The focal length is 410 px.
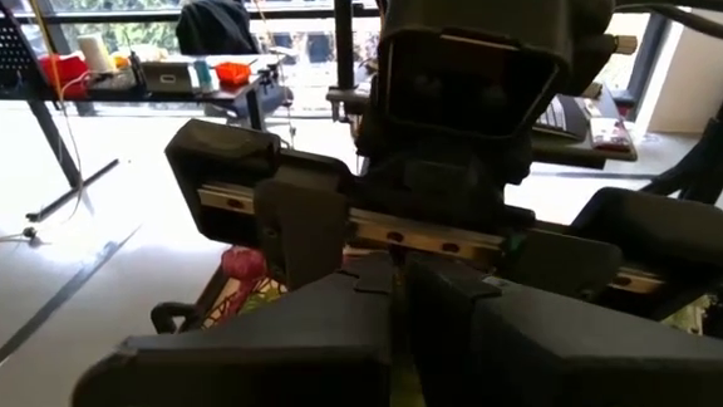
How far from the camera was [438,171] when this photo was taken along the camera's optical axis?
14.6cm

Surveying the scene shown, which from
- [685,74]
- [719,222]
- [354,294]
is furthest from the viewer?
[685,74]

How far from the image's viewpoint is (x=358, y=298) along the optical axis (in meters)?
0.067

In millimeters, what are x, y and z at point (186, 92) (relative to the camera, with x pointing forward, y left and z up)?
(2159, 930, 592)

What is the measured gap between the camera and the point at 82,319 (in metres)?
1.786

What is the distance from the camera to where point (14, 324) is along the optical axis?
176.3 cm

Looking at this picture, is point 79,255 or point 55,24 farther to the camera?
point 55,24

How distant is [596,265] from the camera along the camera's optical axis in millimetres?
132

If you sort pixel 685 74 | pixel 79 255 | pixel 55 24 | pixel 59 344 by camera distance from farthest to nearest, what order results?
1. pixel 55 24
2. pixel 685 74
3. pixel 79 255
4. pixel 59 344

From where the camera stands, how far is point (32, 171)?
9.613 ft

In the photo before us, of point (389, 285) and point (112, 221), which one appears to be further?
point (112, 221)

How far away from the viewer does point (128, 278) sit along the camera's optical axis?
2011mm

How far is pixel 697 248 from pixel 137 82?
8.235 feet

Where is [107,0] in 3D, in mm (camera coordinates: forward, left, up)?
(3250, 2046, 1634)

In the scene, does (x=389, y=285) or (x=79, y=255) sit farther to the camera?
(x=79, y=255)

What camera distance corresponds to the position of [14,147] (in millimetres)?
3241

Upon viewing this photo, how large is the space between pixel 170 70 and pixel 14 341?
1407 millimetres

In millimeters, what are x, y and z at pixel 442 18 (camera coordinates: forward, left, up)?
(108, -22, 50)

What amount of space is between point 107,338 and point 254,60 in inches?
69.90

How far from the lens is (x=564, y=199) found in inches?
91.05

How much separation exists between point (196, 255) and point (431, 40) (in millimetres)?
2245

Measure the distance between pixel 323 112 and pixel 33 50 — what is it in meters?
1.962

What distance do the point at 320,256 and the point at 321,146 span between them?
2897mm
